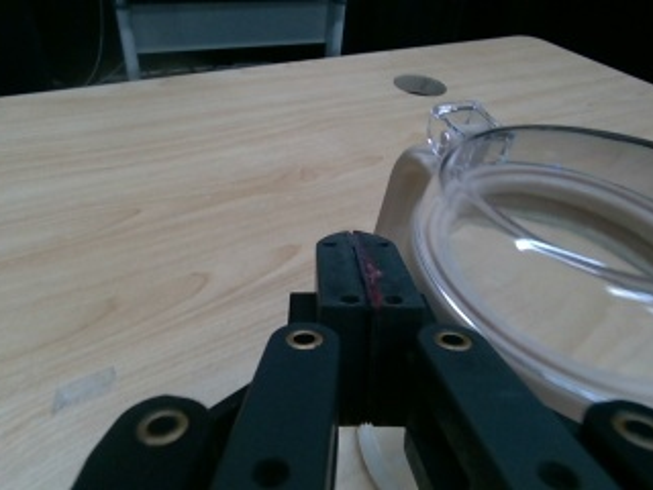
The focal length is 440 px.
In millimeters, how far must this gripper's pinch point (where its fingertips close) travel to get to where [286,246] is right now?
122

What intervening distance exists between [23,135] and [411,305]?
308 millimetres

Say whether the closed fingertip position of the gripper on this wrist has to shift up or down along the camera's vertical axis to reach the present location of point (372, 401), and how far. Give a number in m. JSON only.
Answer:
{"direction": "down", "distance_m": 0.021}

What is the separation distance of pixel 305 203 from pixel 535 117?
0.245m

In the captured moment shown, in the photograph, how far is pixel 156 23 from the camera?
4.504ft

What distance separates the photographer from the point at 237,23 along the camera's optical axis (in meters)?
1.478

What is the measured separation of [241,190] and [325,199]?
0.051m

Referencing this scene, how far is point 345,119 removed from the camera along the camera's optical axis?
0.348m

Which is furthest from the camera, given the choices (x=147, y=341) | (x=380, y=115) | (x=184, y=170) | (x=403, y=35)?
(x=403, y=35)

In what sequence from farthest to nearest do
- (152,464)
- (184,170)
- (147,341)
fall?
(184,170), (147,341), (152,464)

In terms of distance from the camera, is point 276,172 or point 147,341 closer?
point 147,341

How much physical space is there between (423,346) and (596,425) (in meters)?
0.025

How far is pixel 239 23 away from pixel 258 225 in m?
1.463

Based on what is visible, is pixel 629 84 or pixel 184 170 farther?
pixel 629 84

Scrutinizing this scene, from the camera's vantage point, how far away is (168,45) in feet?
4.683

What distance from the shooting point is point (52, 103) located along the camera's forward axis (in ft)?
1.050

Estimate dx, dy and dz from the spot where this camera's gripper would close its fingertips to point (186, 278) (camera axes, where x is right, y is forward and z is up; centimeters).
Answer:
(-7.2, 9.5, -0.8)

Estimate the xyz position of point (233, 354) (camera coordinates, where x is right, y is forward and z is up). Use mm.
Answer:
(-39, 182, -45)

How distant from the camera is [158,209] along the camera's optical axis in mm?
244

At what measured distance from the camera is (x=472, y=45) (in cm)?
51.8

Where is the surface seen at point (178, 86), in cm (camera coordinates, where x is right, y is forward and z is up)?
(-12.2, 36.0, 13.0)

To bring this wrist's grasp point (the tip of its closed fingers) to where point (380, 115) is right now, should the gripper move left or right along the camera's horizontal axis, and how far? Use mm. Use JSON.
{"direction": "right", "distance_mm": 38}

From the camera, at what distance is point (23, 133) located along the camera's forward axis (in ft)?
0.937

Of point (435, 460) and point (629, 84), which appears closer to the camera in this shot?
point (435, 460)

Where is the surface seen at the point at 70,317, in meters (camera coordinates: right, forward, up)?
(-0.110, 0.185, -0.031)

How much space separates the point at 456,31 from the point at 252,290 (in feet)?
4.676

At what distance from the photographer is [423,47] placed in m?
0.493
